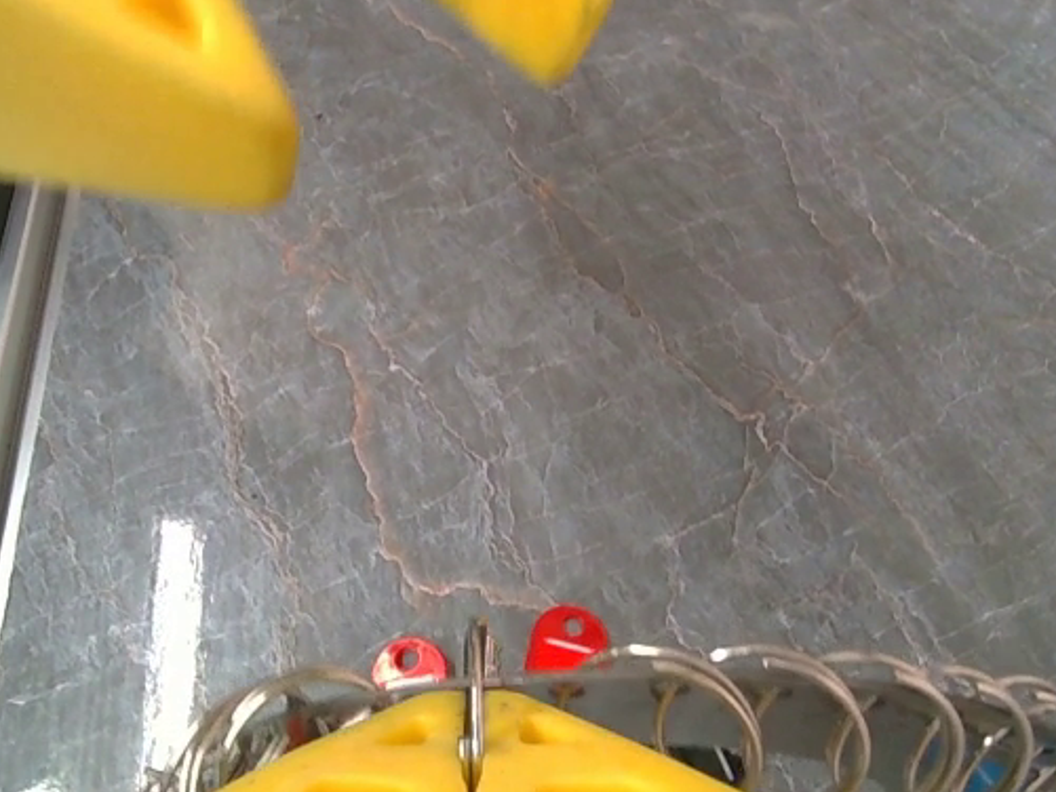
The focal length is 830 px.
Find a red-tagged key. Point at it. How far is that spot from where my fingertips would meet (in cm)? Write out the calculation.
Where the fingertips would meet: pixel (483, 737), depth ~ 9.3 cm
Red-tagged key: pixel (568, 635), depth ~ 23.3 cm
Forward = object depth - fingertip depth = 23.3 - 9.3 = 14.0 cm
Right of the fingertips ~ 2.4 cm
Down from the fingertips ~ 2.4 cm
Distance = sqrt(forward**2 + right**2 + down**2) = sqrt(14.0**2 + 2.4**2 + 2.4**2) = 14.4 cm
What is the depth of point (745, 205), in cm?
31.5
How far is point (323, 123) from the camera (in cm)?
34.8
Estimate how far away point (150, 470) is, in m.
0.27
